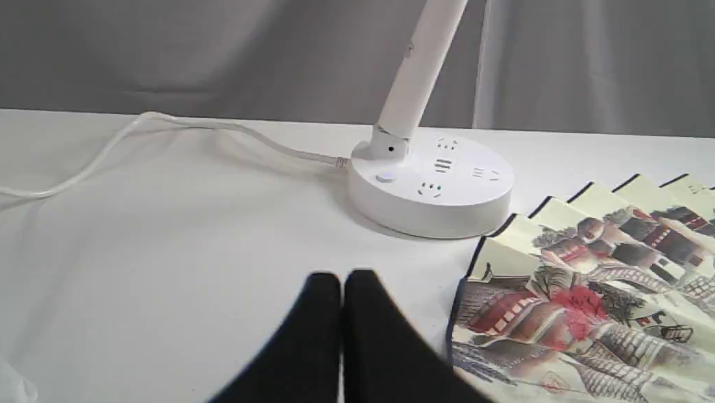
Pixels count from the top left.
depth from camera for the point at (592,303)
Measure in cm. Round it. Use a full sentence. The z-distance from the camera to the point at (592,303) is 45 centimeters.
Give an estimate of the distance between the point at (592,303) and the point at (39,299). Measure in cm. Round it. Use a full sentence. As the crow flies, the point at (592,303) to the point at (39,299) is 37 centimeters.
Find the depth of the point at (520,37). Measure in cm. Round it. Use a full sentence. The depth of the point at (520,37) is 132 centimeters.
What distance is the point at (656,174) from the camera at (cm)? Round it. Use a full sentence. Relative to the camera, the point at (656,174) sits at a depth of 64 centimeters.
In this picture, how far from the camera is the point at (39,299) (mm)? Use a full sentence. Seen from the camera, the point at (39,299) lies at a depth of 407 millimeters.
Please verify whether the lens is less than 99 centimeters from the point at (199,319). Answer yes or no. Yes
